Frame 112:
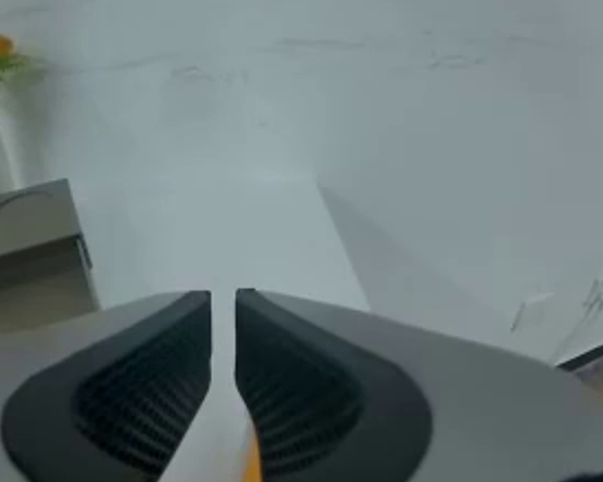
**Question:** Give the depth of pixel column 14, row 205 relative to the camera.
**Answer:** Relative to the camera, pixel column 14, row 205 sits at a depth of 32.9 cm.

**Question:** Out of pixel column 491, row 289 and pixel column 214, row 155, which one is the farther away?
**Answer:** In terms of distance to the camera, between pixel column 491, row 289 and pixel column 214, row 155 the larger belongs to pixel column 491, row 289.

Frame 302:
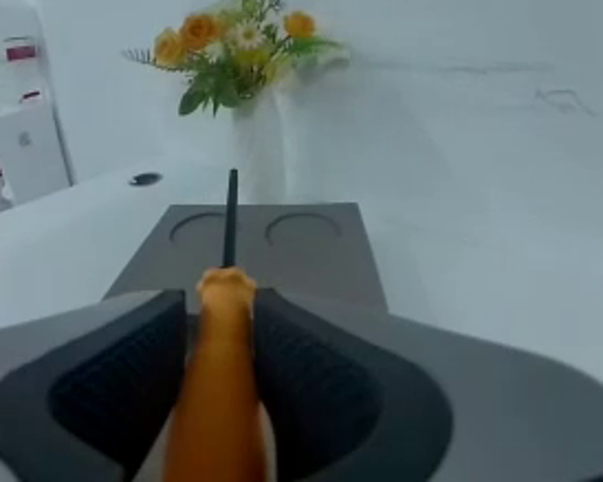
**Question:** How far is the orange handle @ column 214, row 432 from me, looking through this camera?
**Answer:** From where the picture was taken, the orange handle @ column 214, row 432 is about 9.5 cm away.

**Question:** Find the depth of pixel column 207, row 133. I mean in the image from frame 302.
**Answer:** The distance from the camera to pixel column 207, row 133 is 58.4 cm.

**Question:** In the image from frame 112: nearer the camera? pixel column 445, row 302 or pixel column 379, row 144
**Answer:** Between pixel column 445, row 302 and pixel column 379, row 144, the one more in the foreground is pixel column 379, row 144.

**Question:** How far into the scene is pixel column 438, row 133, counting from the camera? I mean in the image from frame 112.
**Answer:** Pixel column 438, row 133 has a depth from the camera of 49.6 cm.

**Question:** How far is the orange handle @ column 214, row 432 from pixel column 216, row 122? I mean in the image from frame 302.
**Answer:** The estimated distance from pixel column 216, row 122 to the orange handle @ column 214, row 432 is 54.6 cm.

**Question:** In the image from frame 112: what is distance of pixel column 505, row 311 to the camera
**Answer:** The distance between the lens and pixel column 505, row 311 is 76.1 cm.

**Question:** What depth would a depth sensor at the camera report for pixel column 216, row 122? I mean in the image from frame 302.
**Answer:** Pixel column 216, row 122 is at a depth of 55.5 cm.

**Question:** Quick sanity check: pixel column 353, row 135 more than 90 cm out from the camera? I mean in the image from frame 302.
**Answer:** No

